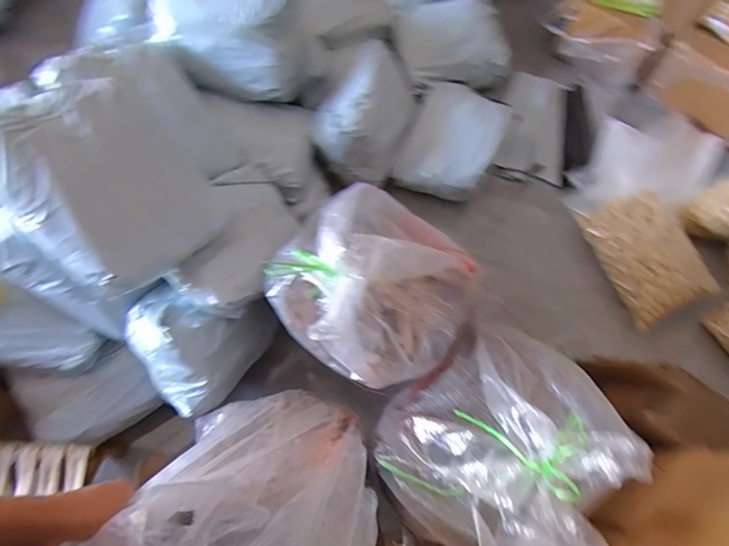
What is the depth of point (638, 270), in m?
1.284
